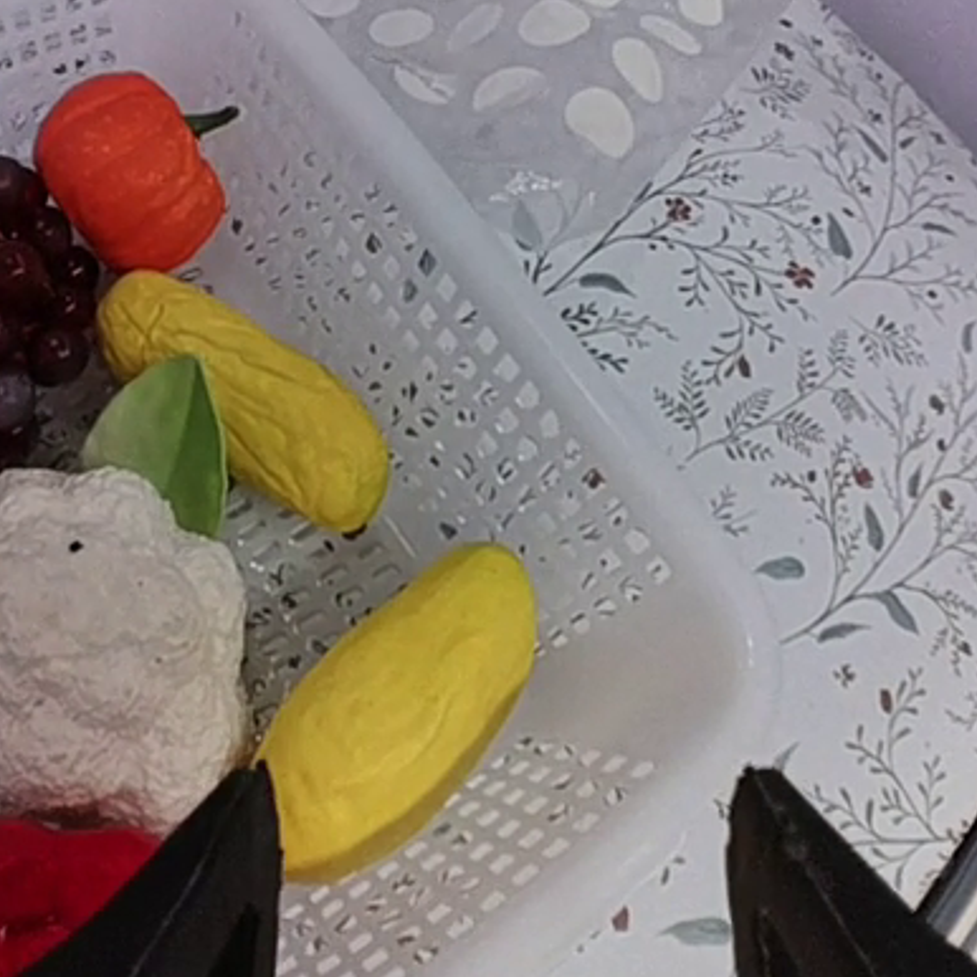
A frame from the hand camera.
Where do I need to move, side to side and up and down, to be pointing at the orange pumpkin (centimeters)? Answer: left by 12.7 centimeters, then up by 3.6 centimeters
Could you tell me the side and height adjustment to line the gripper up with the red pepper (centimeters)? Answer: left by 11.0 centimeters, then down by 7.9 centimeters
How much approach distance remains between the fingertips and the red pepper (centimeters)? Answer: 2.2 centimeters
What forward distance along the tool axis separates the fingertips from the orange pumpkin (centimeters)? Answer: 20.4 centimeters
